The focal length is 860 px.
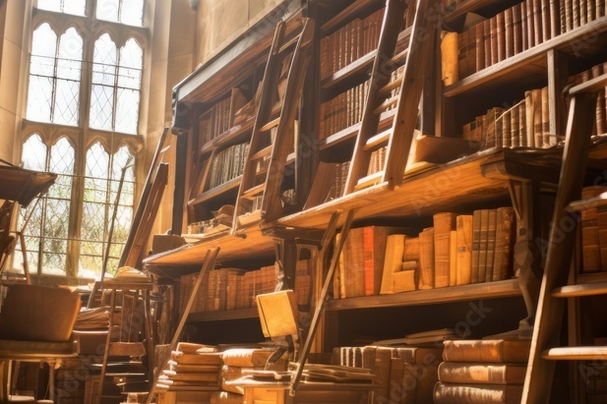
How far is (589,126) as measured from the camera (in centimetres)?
305

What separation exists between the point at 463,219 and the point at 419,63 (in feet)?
2.63

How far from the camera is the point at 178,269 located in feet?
25.2

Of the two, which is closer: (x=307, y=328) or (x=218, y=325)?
(x=307, y=328)

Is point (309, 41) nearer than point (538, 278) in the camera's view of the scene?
No

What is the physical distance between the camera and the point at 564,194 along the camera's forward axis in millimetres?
2950

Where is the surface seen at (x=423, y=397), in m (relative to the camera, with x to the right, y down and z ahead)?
(0.58, 0.95, 4.13)

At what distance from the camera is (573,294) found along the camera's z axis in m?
2.77

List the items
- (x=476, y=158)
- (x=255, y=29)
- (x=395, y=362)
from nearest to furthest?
(x=476, y=158)
(x=395, y=362)
(x=255, y=29)

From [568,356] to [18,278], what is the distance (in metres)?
8.57

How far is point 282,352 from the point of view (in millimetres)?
4797

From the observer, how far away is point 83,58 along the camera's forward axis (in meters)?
11.7

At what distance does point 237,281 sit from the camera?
260 inches

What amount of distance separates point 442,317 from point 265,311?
108 cm

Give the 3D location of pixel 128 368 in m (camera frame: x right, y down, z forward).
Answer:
(-1.49, 1.42, 7.47)

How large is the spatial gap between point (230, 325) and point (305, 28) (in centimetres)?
315

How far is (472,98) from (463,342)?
4.90 feet

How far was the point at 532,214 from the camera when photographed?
3583mm

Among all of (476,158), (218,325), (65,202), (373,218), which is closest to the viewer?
(476,158)

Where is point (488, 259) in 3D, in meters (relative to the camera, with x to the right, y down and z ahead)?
(0.84, 0.26, 3.86)

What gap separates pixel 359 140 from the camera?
4.33 meters

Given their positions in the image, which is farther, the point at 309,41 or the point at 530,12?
the point at 309,41

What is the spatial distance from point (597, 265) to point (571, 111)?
72 centimetres
